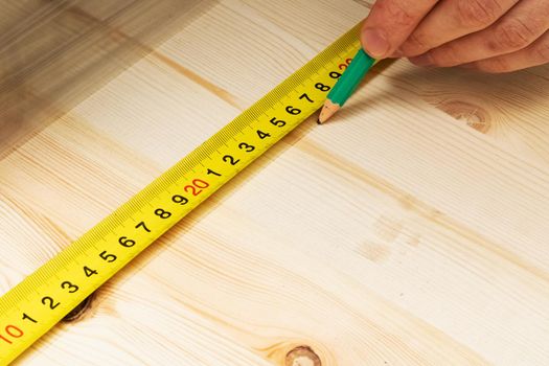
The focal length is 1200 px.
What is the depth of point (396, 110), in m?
0.585
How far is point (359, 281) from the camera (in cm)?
51.9
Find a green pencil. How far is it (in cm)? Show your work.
Position in the image: (346, 85)
Edges: (319, 123), (367, 54)
Size in the image = √((367 − 319)² + (123 − 54)²) = 84 px
Actual size ≈ 4.0 cm
Distance = focal length × actual size ÷ size in the image = 1200 × 4.0 ÷ 84 = 57.1 cm
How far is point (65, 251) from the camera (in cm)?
51.3
